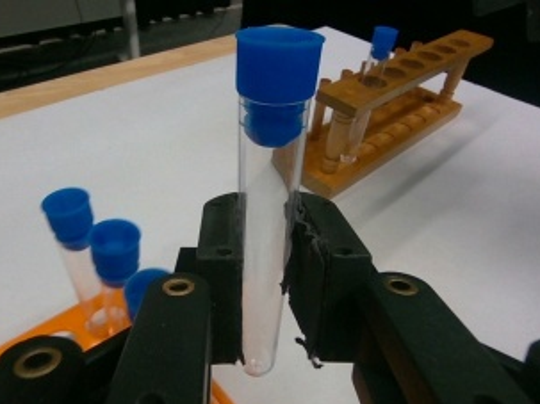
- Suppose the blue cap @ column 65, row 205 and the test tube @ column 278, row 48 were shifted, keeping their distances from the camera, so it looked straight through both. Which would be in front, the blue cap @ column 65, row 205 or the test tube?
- the test tube
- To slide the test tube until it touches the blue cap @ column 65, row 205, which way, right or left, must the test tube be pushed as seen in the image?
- left
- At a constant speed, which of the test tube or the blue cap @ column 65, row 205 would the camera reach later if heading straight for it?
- the blue cap
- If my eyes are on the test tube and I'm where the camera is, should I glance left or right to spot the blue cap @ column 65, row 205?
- left
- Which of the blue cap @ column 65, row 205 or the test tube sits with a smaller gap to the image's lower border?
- the blue cap
